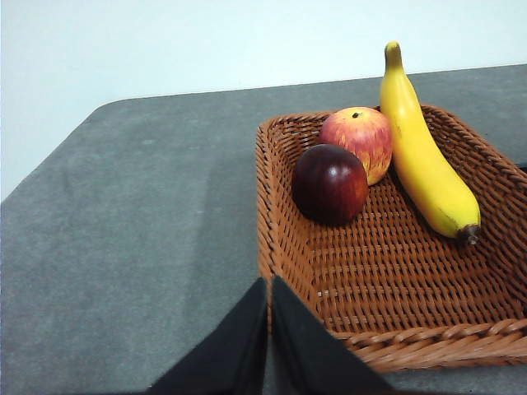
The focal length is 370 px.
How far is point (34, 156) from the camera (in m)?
0.738
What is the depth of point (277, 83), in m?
0.692
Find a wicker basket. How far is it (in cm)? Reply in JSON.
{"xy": [412, 299], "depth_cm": 24.9}
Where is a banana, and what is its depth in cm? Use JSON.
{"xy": [438, 191], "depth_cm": 28.9}
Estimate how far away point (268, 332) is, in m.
0.114
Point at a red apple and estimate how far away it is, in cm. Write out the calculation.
Pixel: (361, 129)
Edge pixels: (334, 113), (389, 161)
Size in pixels = sqrt((389 - 334)^2 + (161 - 113)^2) = 73 px
Physical size ≈ 6.8 cm
Distance = focal length * physical size / size in pixels = 370 * 6.8 / 73 = 34.5 cm
